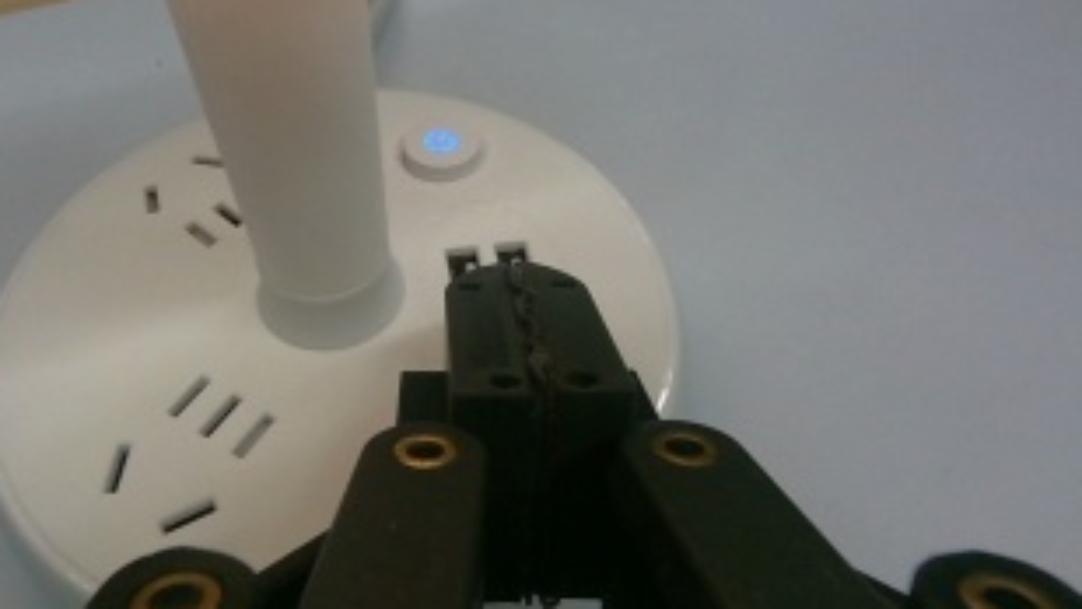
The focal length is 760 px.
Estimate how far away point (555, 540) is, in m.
0.081
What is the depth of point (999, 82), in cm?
20.6
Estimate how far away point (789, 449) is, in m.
0.140
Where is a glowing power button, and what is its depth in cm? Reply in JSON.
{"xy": [439, 145], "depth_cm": 14.7}
